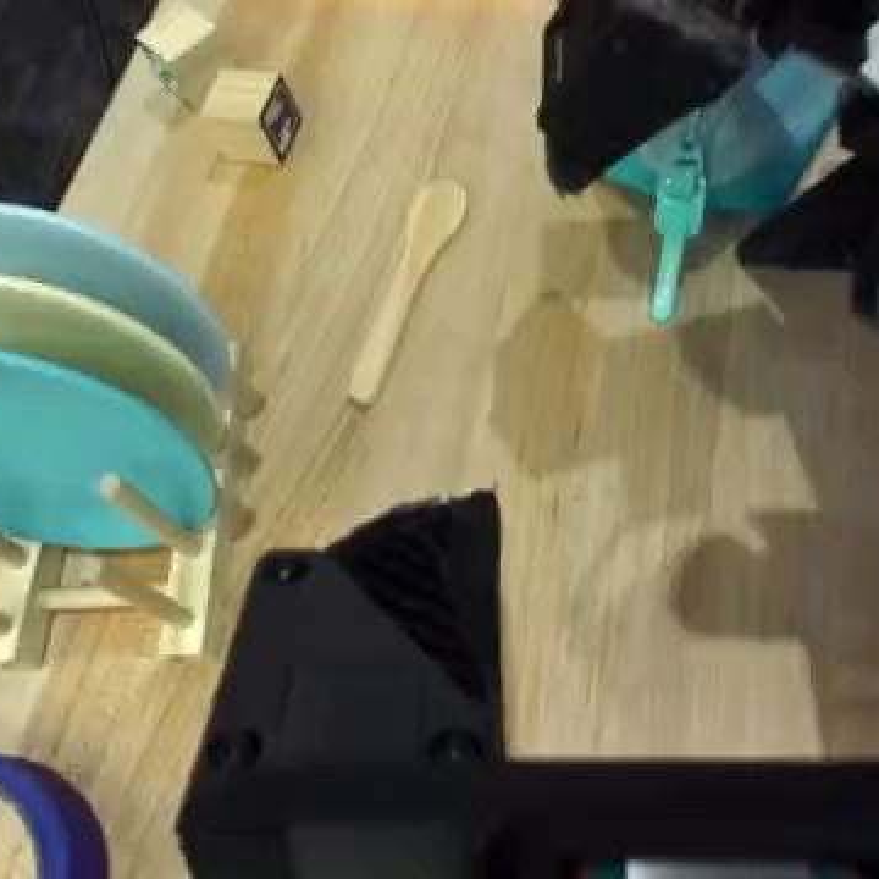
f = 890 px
### What does the small wooden cube measure across (metres)? Just the number.
0.043

### Judging from the image, how far is the bag at (767, 133) from the wooden spoon at (401, 291) (metres)? Just the number.
0.155

### What's the distance from my viewpoint to the bag (metres)? Just the number.
0.327

